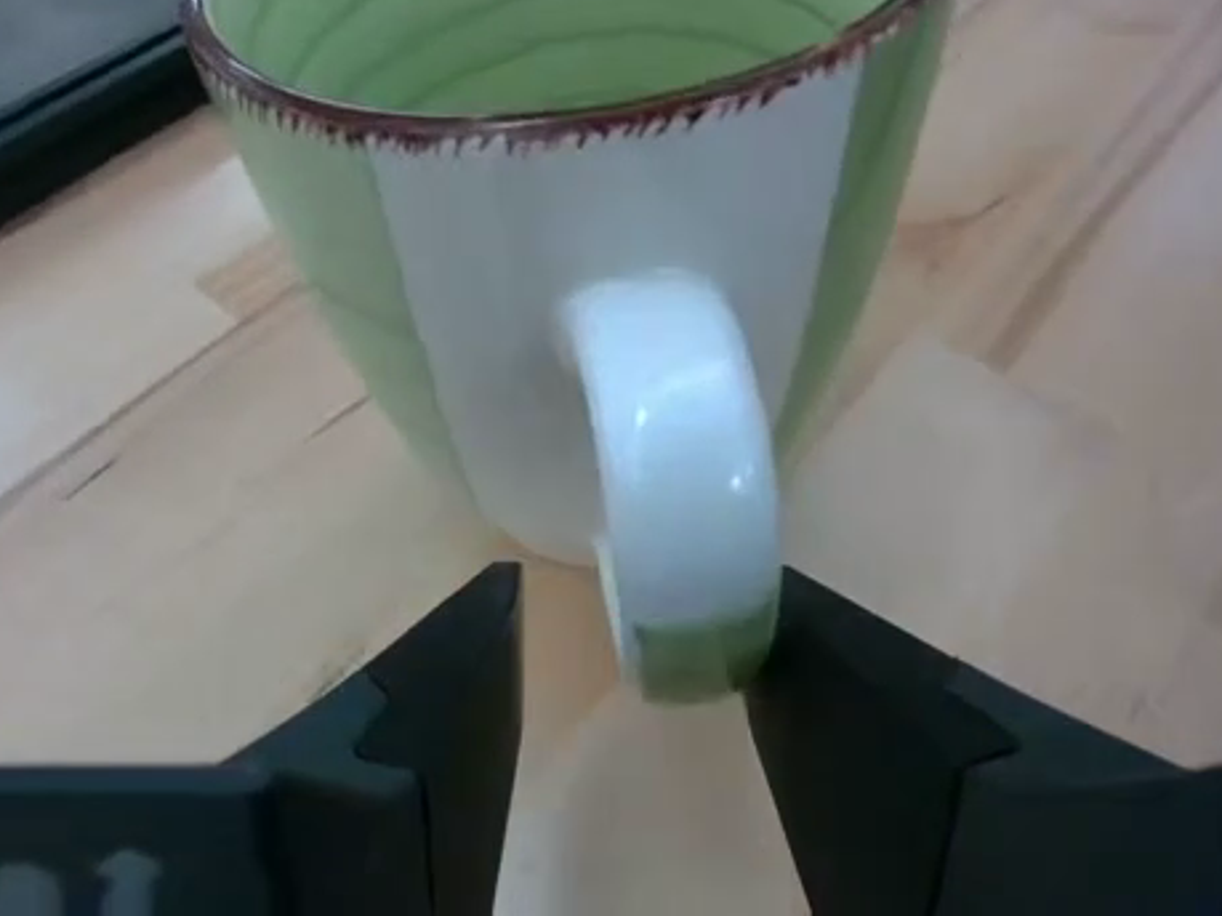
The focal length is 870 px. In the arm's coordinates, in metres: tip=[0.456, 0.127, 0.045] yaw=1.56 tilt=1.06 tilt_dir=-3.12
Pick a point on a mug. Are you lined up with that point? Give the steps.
Mug: pixel (461, 155)
Going straight down, the gripper lands at: (623, 738)
Gap right in the picture ≈ -0.013 m
Gap up in the picture ≈ 0.011 m
Picture right, in the arm's axes = (cos(yaw), sin(yaw)) = (cos(1.56), sin(1.56)) = (0.011, 1.000)
Picture up, in the arm's axes = (-sin(yaw), cos(yaw)) = (-1.000, 0.011)
Move = gap right × picture right + gap up × picture up = -0.013 × (0.011, 1.000) + 0.011 × (-1.000, 0.011) = (-0.011, -0.013) m
Target = tip + move = (0.456, 0.127) + (-0.011, -0.013) = (0.445, 0.114) m
Length of the move = √((-0.011)² + (-0.013)²) = 0.017 m
Lined up (within 0.02 m)? 0.017 < 0.02, so yes
